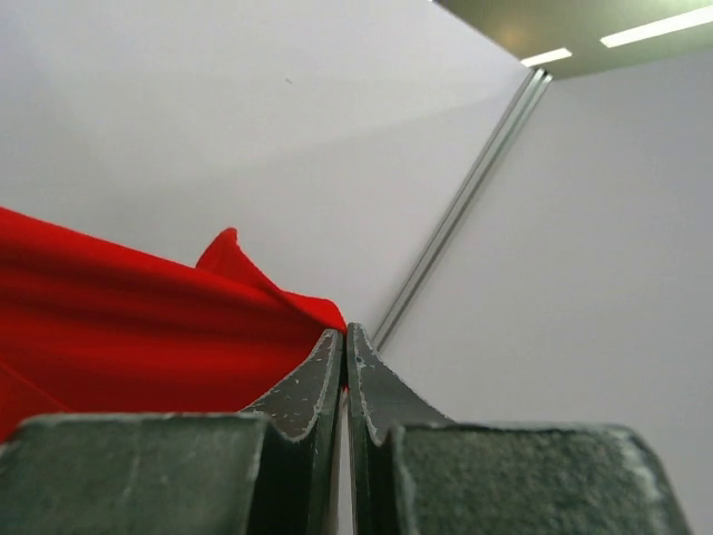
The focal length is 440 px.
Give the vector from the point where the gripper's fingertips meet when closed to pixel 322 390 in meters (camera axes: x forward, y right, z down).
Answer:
(-0.061, -0.003, 0.004)

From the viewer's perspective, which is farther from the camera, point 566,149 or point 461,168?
point 461,168

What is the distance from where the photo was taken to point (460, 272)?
0.80m

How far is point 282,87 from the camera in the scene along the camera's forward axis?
29.45 inches

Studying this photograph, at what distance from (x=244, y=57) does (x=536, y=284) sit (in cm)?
59.7

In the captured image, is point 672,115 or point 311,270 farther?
point 311,270

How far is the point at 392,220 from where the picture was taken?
2.797 feet

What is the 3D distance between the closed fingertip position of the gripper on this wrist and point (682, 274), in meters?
0.50

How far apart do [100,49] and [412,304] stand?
704mm

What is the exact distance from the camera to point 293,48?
2.394 ft

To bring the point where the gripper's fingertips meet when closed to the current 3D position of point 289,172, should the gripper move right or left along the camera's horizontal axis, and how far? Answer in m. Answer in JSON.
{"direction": "left", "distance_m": 0.119}

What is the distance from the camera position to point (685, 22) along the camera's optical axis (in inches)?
62.26

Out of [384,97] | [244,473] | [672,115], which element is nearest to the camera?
[244,473]

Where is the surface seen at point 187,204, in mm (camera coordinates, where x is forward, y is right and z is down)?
(799, -310, -122)

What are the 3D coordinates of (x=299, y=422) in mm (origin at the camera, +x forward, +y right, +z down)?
(69, -9, 24)

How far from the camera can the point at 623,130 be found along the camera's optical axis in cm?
61.4

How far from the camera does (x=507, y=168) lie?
0.79 meters

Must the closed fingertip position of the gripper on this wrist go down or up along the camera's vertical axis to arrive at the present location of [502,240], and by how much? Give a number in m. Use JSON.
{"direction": "up", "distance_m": 0.073}

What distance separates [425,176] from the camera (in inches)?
32.64

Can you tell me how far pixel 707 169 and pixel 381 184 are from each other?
488 mm

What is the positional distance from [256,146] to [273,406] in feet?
2.49

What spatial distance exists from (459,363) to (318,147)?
17.77 inches

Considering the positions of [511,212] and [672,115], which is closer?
[672,115]

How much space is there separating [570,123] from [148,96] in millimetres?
700

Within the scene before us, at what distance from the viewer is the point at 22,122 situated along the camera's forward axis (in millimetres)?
723

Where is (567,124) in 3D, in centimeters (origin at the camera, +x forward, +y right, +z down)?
(70.5, 34.4, -23.9)

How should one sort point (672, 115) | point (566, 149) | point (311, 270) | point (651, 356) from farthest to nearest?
point (311, 270), point (566, 149), point (672, 115), point (651, 356)
